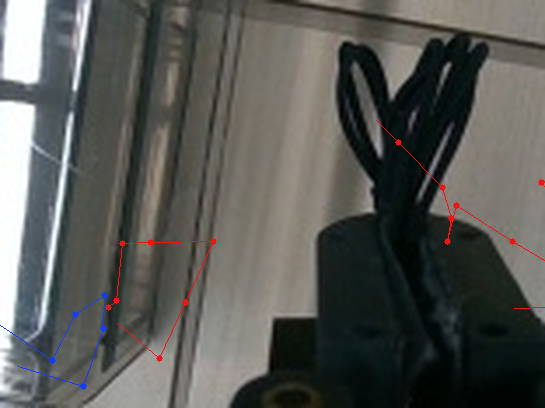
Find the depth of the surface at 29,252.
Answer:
about 8.1 inches
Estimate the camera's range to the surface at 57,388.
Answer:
about 8.3 inches
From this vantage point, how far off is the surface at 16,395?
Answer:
about 8.3 inches
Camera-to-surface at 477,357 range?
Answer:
about 3.0 inches
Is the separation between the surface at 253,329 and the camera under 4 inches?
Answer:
no
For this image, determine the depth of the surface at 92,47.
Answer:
about 7.9 inches
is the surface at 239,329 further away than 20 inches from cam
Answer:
no
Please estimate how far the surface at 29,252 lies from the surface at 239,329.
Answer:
about 2.3 inches
